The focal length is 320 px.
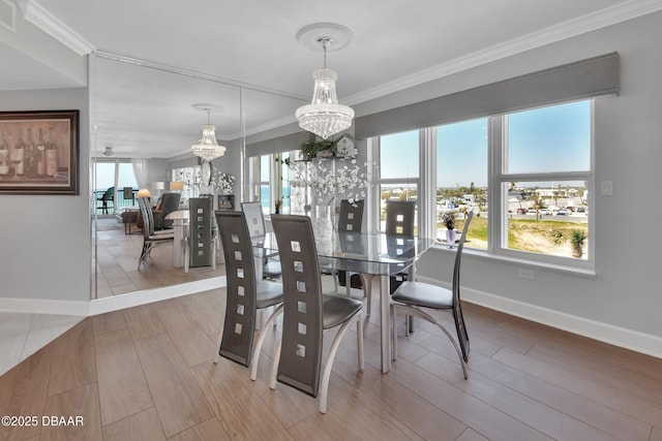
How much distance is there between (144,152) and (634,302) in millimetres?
4734

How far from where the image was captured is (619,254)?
243 cm

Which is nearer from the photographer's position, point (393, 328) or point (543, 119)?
point (393, 328)

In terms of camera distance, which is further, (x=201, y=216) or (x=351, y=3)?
(x=201, y=216)

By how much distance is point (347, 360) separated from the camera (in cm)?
222

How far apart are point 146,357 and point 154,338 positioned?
1.11 ft

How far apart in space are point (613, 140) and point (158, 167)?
4.30 m

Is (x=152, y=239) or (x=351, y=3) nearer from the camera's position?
(x=351, y=3)

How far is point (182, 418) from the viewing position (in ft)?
5.39

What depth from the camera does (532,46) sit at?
278cm

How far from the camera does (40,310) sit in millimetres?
3104

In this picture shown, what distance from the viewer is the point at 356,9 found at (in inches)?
92.4

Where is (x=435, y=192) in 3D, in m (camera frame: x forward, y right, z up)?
(3.86, 1.29, 0.34)

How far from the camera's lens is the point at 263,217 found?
367 cm

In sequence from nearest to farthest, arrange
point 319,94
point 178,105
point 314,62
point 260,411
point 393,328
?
point 260,411 < point 393,328 < point 319,94 < point 314,62 < point 178,105

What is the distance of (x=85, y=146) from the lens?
10.1ft

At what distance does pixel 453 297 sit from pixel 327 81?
1.98m

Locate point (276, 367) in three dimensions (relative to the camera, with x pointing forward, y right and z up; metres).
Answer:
(1.92, -0.33, -0.89)

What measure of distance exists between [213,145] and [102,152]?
1.18m

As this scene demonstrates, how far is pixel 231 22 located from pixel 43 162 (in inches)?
91.2

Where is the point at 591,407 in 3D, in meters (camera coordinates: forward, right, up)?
(1.73, 1.43, -1.03)

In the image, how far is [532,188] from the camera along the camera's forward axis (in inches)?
119

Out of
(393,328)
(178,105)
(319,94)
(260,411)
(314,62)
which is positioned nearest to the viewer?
(260,411)
